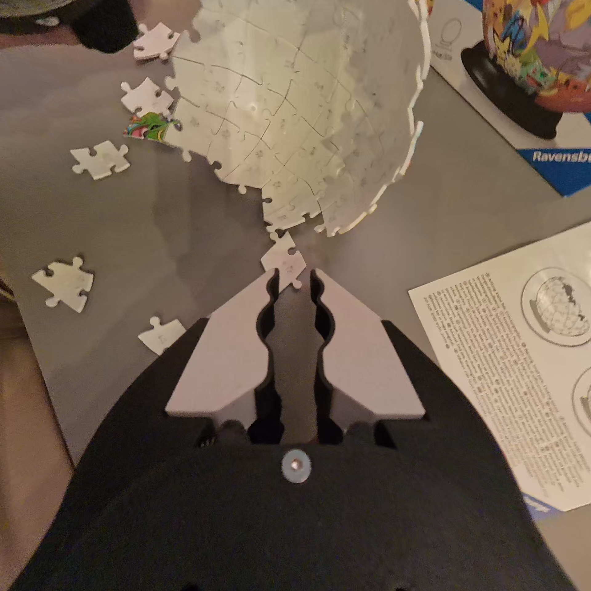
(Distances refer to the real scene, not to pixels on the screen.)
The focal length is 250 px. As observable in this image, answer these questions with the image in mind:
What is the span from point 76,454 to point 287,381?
135 mm

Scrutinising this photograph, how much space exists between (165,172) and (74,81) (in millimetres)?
105

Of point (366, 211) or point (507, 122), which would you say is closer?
point (366, 211)

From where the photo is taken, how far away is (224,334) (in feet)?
0.286

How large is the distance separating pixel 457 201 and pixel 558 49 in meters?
0.083

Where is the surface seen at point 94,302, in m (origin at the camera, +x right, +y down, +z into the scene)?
(-0.133, 0.004, 0.164)

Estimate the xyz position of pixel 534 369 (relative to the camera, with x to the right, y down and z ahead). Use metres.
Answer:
(0.150, 0.047, 0.156)

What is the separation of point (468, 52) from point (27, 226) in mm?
322

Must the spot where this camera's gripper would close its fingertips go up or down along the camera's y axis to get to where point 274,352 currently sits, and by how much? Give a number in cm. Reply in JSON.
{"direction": "down", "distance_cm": 5.1}

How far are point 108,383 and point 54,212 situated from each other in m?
0.125

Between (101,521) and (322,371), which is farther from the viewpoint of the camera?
(322,371)

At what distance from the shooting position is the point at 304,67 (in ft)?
0.454

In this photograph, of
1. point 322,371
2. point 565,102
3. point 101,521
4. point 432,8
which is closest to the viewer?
point 101,521

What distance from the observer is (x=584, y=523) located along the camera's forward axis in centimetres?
14.4

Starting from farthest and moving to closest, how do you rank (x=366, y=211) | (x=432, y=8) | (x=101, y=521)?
(x=432, y=8) > (x=366, y=211) > (x=101, y=521)

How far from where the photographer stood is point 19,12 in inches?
2.54

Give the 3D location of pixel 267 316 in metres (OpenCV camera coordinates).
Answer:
(-0.012, 0.009, 0.102)

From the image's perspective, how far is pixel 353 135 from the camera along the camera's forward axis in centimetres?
14.5

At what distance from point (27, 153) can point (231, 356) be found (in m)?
0.235

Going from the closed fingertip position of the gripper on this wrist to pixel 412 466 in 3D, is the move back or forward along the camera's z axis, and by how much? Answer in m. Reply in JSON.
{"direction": "back", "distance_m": 0.103}

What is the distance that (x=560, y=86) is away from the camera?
141mm

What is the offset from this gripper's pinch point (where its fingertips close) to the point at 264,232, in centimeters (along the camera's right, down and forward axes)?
(-2.2, -2.9, 1.9)

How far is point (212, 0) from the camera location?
119 millimetres

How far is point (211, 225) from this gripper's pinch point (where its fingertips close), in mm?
70

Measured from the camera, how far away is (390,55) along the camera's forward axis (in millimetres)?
112

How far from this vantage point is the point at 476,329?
0.161 metres

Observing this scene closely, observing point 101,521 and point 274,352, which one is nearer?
point 101,521
